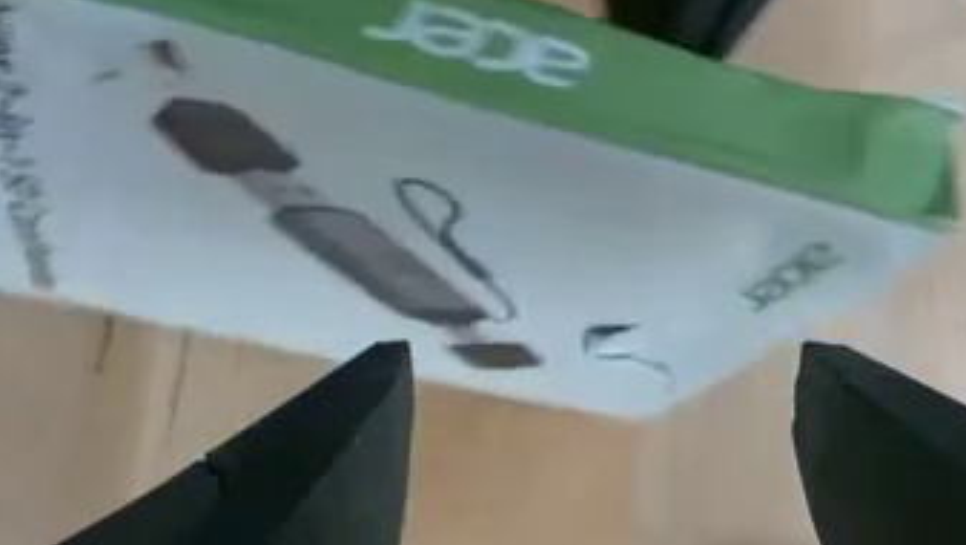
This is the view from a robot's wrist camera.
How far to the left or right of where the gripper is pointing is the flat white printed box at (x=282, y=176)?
Left 0.039 meters
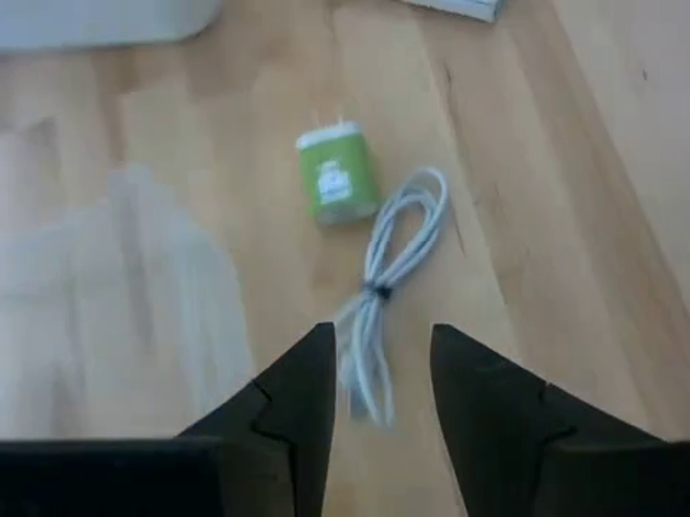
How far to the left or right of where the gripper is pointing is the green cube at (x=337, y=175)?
Left 0.013 meters
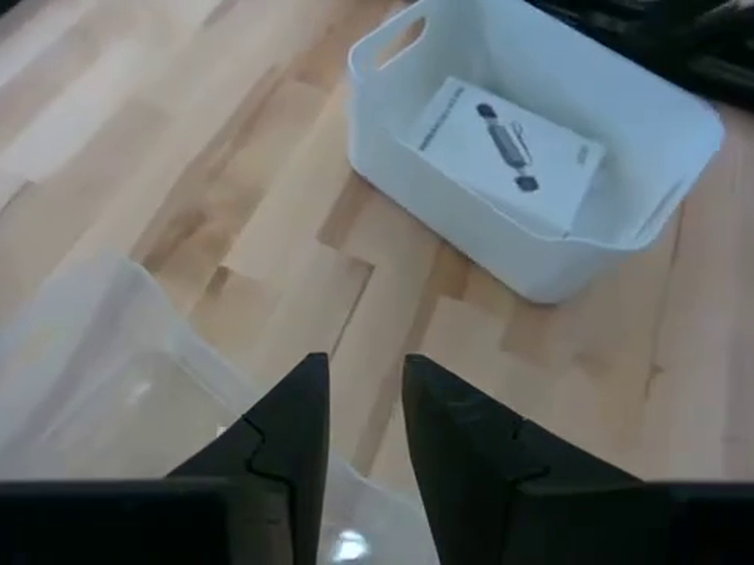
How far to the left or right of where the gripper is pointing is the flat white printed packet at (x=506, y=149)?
Right 0.111 meters
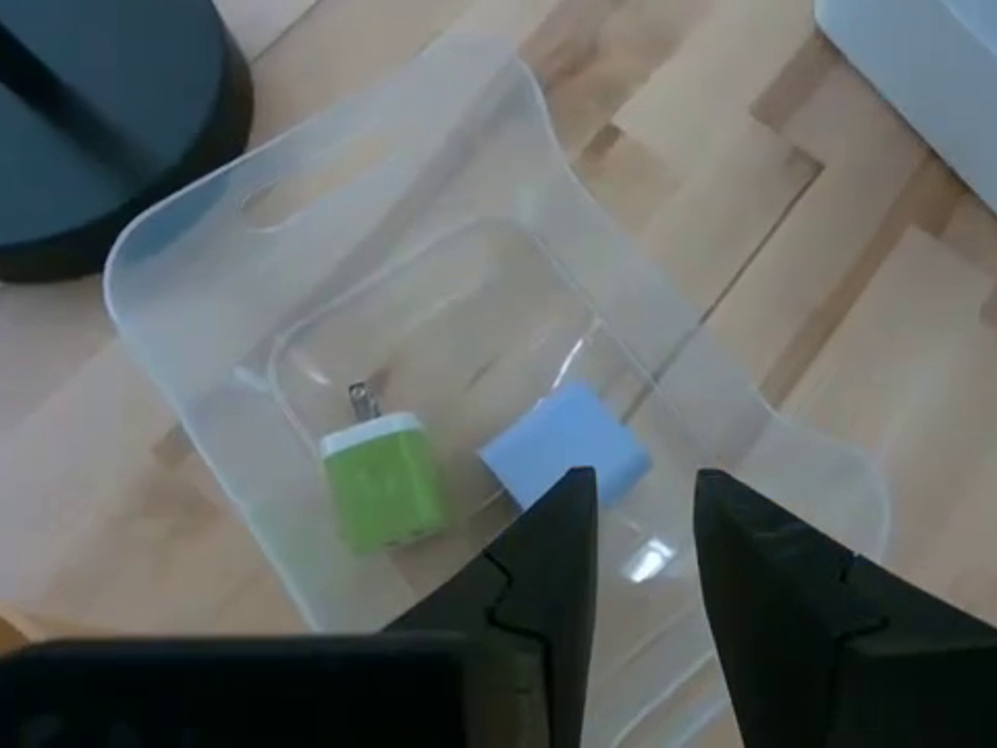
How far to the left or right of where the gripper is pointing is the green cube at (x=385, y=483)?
Left 0.074 meters
